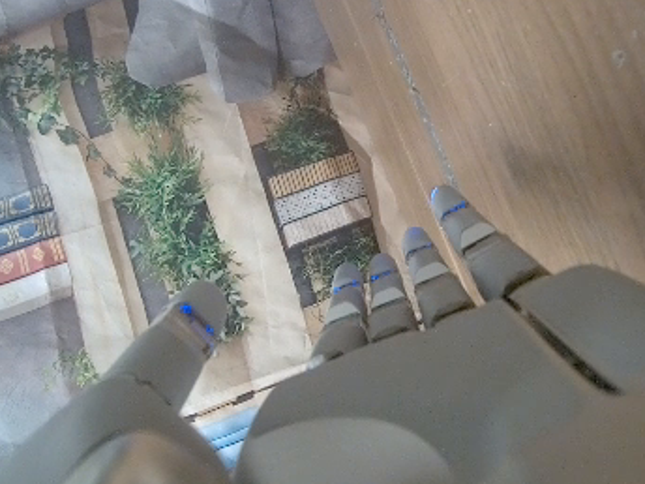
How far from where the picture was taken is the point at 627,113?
0.115 m

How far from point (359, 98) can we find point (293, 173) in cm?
12.4

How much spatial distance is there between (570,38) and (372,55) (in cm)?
28.0

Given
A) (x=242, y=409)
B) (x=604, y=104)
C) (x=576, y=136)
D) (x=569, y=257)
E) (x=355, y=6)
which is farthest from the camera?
(x=242, y=409)

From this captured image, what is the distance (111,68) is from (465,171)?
1.661 ft

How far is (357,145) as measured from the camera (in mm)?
568

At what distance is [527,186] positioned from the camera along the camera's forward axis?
19.4 cm

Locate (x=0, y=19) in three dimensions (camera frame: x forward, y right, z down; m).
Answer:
(0.640, -0.438, -0.285)

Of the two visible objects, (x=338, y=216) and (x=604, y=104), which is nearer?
(x=604, y=104)

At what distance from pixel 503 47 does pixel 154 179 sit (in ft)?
1.620

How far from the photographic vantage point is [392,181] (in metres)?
0.537

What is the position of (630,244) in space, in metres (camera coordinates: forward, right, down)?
(0.136, 0.110, 0.001)

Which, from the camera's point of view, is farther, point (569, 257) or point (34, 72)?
point (34, 72)

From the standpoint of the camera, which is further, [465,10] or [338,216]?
[338,216]

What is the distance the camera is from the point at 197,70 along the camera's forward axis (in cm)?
57.5

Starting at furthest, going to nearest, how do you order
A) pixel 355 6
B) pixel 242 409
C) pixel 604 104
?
pixel 242 409 → pixel 355 6 → pixel 604 104

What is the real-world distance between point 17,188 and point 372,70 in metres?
0.469

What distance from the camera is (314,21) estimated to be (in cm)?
58.8

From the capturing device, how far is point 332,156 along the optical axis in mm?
564

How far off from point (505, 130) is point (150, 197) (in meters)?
0.484

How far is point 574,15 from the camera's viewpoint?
0.121 metres

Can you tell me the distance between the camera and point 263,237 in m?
0.560

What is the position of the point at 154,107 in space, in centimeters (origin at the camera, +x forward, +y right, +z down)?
(56.8, -21.0, -15.9)
